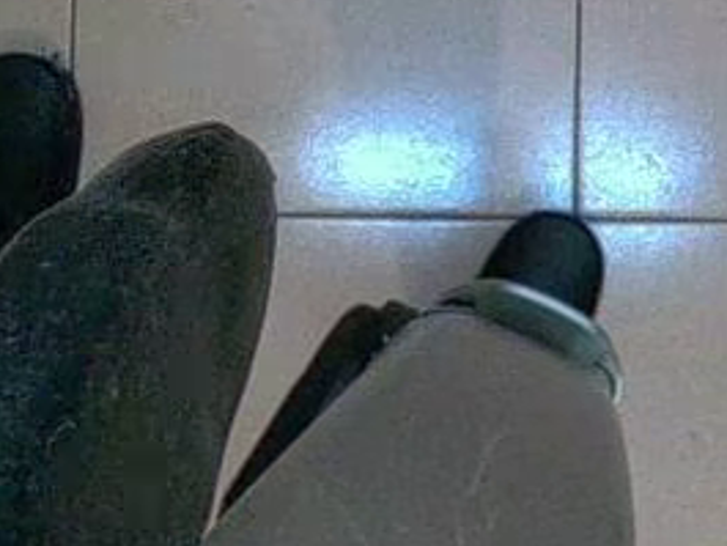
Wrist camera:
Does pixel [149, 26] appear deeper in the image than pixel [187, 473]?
Yep.
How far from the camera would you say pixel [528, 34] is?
Approximately 0.618 m.
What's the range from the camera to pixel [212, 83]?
0.643 m or so.
